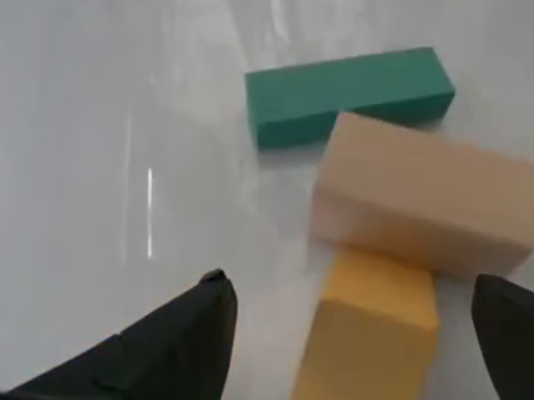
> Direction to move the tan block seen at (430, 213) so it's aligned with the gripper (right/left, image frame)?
left
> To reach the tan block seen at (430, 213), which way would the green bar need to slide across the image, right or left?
right
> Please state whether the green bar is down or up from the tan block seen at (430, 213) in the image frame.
up
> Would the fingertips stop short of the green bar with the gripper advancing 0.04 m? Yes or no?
yes
